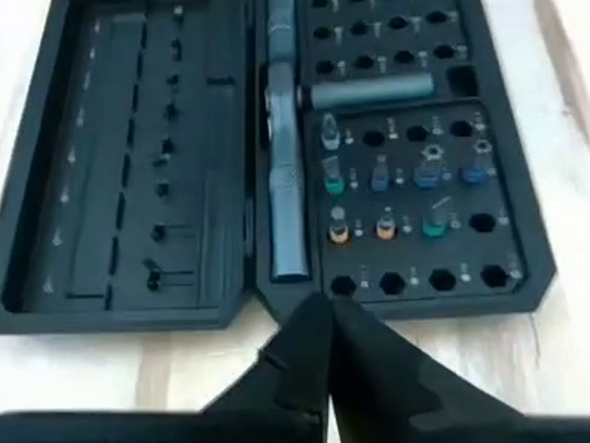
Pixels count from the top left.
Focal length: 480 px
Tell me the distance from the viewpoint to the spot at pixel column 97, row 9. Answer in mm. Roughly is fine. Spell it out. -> Two hundred twenty-six millimetres.
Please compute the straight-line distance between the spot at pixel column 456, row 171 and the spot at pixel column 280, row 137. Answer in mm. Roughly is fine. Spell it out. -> Sixty-three millimetres.
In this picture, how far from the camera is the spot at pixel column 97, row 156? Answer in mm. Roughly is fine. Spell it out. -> One hundred eighty-nine millimetres.
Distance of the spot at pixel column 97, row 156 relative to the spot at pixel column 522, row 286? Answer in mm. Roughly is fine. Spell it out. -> One hundred sixty millimetres.
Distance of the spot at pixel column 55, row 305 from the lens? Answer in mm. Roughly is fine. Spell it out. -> One hundred sixty-two millimetres.
